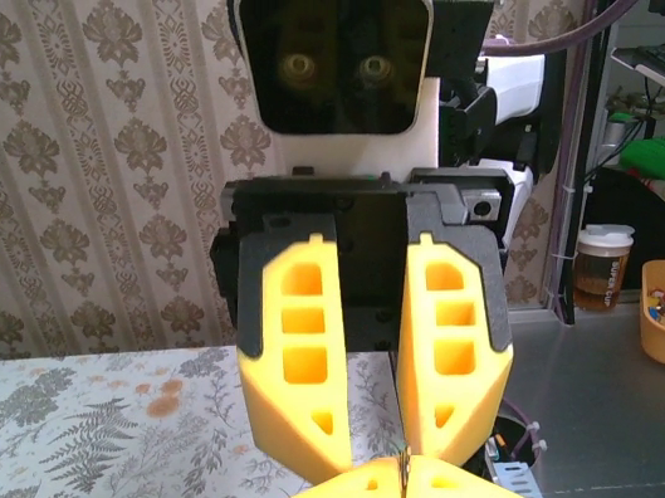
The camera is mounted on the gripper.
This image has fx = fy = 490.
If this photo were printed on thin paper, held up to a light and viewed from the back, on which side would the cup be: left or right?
left
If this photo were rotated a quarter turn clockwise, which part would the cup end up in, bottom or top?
bottom
